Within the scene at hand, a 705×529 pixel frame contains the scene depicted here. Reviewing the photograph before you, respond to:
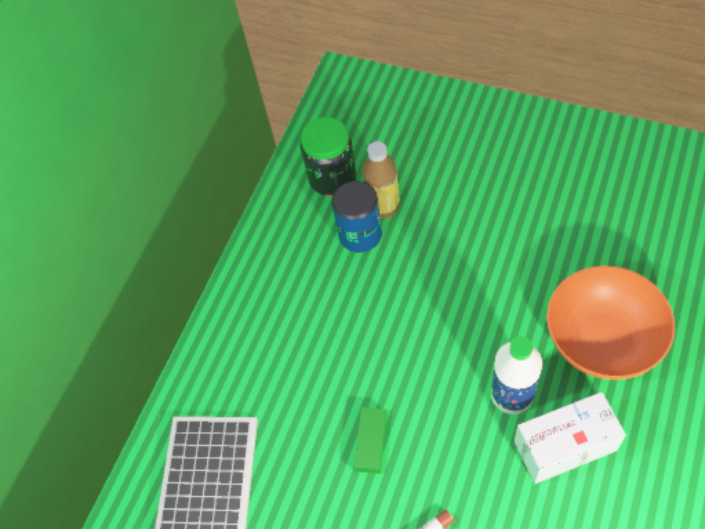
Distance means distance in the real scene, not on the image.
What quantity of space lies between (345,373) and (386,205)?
29.6 cm

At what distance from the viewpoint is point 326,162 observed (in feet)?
4.537

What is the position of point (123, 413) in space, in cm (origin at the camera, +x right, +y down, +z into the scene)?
(-45.0, 29.3, 164.7)

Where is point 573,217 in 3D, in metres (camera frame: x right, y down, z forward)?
(0.370, -0.079, 1.401)

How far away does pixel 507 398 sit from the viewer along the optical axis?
119.4 centimetres

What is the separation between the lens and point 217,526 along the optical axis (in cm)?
118.4

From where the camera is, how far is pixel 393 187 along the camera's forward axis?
4.508 ft

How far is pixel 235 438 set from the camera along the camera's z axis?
125.1cm

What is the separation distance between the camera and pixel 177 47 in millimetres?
1480

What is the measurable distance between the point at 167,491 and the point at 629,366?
0.707 m

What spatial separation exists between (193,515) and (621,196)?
0.858m

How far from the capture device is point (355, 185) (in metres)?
1.342

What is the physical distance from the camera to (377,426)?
123.0cm

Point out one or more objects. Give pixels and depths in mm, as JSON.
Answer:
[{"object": "jar", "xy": [327, 155], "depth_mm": 1370}, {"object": "box", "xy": [569, 437], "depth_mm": 1142}, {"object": "block", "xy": [370, 439], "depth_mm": 1221}, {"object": "bowl", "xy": [610, 322], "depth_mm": 1295}]

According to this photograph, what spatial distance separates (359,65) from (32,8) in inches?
26.34
